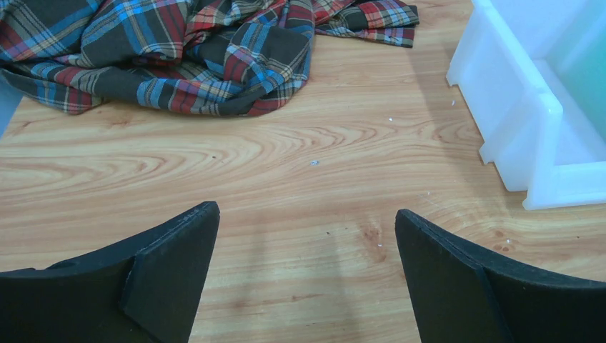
For the white plastic bin at (527, 71), what's the left/right correction for the gripper? Use mm. A rough figure will do. Answer in JSON. Use signs: + is right. -> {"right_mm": 139}
what's the forward distance to the white plastic bin at (527, 71) from the fingertips along the gripper's axis
Use mm. A rough figure will do. Answer in JSON. -> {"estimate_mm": 98}
